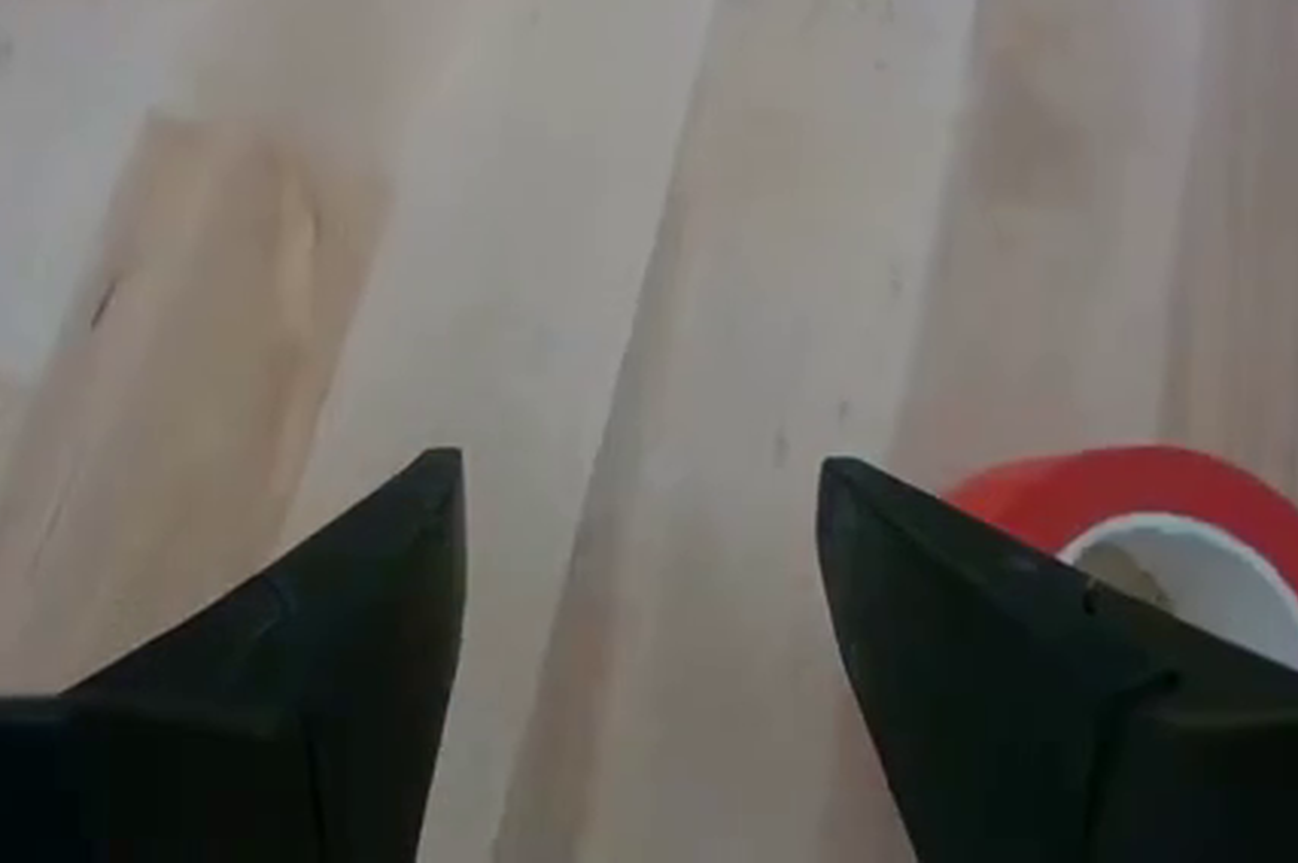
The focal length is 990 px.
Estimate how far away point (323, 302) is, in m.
0.158
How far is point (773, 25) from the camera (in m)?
0.178
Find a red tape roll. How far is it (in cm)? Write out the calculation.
Location: (1159, 499)
Edge pixels: (1173, 593), (1233, 467)
Span in pixels = √((1233 − 1173)² + (593 − 467)²) = 140 px
Real span ≈ 2.1 cm
Depth = focal length × real span ÷ span in pixels = 990 × 2.1 ÷ 140 = 14.8 cm
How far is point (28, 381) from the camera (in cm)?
15.0
